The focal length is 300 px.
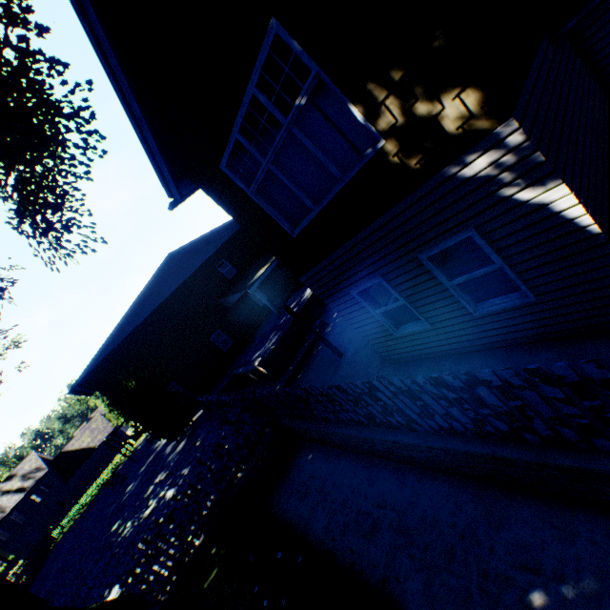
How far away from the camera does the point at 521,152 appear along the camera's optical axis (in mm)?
3518

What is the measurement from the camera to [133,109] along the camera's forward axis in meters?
5.52

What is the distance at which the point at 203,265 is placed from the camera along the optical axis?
25.1 meters

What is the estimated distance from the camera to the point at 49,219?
1342cm

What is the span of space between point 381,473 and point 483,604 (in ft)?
8.46

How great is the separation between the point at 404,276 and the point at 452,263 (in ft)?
15.9

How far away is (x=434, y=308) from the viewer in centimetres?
604

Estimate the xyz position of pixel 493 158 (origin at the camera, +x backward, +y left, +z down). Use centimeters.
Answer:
(-371, -229, -178)

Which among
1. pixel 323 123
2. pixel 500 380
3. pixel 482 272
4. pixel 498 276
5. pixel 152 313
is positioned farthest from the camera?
pixel 152 313

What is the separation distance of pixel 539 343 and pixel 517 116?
378 centimetres

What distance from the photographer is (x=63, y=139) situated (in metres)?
12.6

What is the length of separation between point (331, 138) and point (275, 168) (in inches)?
192

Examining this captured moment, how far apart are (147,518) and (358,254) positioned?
14.2 m

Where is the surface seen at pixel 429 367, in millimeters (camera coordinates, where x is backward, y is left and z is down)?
(-7133, -2909, 1460)

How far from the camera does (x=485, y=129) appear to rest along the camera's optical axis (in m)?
3.54

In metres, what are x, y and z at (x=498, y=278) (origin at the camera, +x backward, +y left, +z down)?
(-7.39, -4.70, -0.64)

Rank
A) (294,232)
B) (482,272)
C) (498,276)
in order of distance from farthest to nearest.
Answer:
(498,276)
(294,232)
(482,272)

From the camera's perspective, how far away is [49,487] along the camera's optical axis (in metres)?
50.7

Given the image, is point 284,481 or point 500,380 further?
point 284,481

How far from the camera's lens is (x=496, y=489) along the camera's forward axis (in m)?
4.27

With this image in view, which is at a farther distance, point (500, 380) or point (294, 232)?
point (294, 232)

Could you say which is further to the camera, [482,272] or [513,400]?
[482,272]

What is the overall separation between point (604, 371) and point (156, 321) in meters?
24.0
